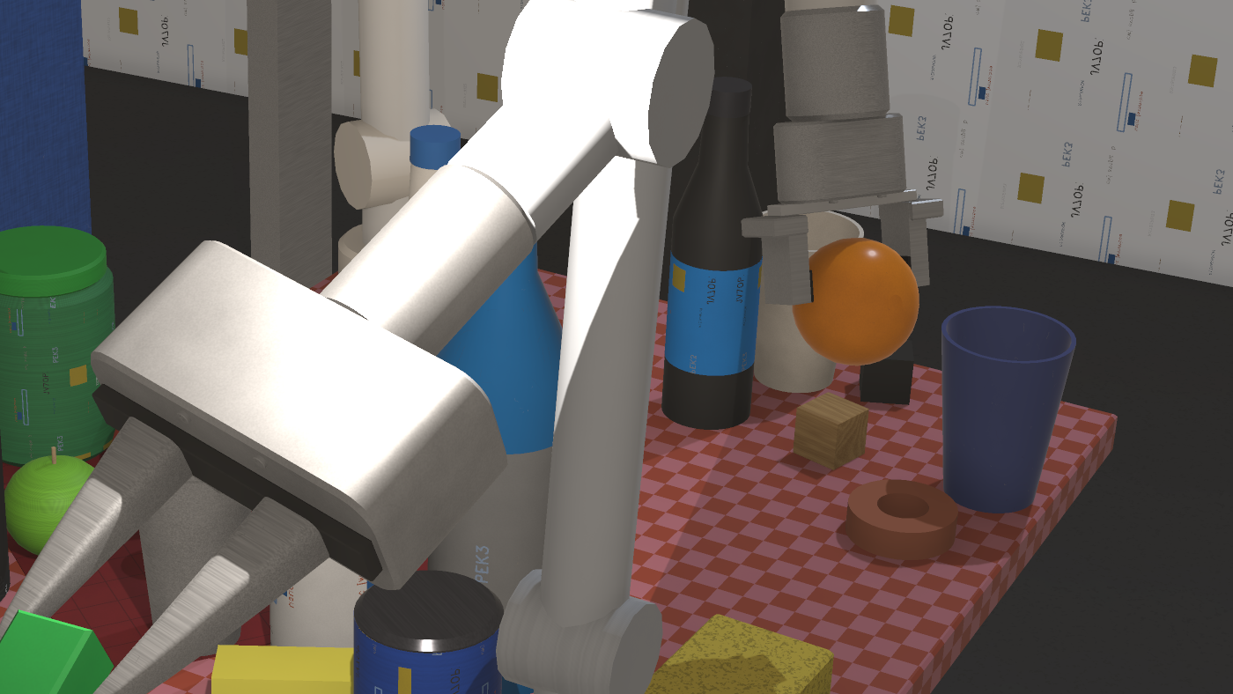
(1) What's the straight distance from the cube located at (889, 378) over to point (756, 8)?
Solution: Going straight from the cube located at (889, 378) to point (756, 8) covers 1.40 m.
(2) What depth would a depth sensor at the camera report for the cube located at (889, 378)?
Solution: The camera depth at the cube located at (889, 378) is 1.70 m.
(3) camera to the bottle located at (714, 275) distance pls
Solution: The camera sees the bottle located at (714, 275) at a depth of 1.61 m.
